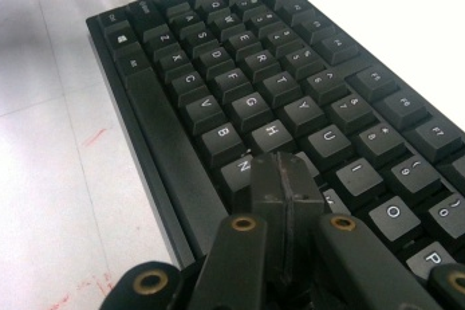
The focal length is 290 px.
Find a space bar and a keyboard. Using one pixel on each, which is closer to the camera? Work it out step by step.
Space bar: at (196, 203), depth ~ 11.0 cm
Keyboard: at (244, 81), depth ~ 14.0 cm
Compare the depths: 11.0 < 14.0
Closer: space bar
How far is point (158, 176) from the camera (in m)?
0.121
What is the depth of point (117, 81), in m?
0.150
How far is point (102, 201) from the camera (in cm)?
13.1
